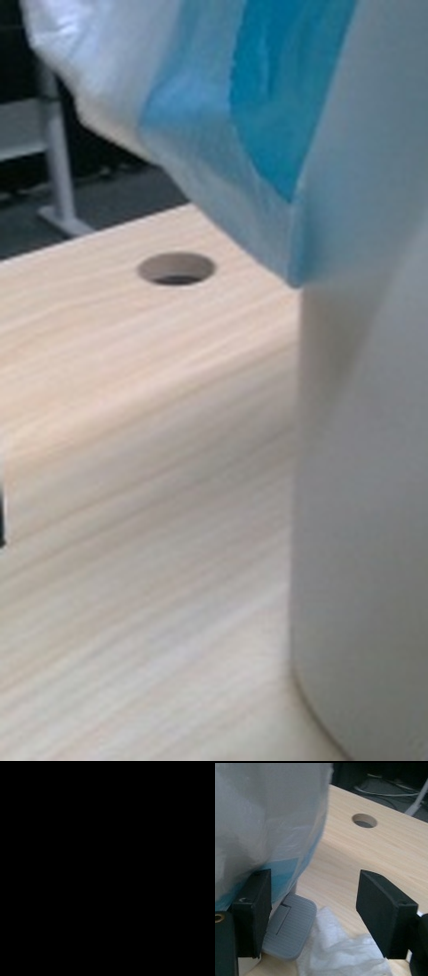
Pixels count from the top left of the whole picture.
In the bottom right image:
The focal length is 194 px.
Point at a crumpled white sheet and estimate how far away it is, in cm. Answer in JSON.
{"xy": [340, 949], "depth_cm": 17.9}
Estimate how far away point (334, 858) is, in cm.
30.4
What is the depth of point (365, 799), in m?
0.439
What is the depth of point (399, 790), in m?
2.001
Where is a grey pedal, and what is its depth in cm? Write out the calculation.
Position in the image: (291, 925)
Edge pixels: (278, 958), (300, 896)
Apparent size = √((300 − 278)² + (958 − 896)²) = 66 px
Physical size ≈ 6.8 cm
Depth = focal length × physical size ÷ apparent size = 194 × 6.8 ÷ 66 = 20.0 cm
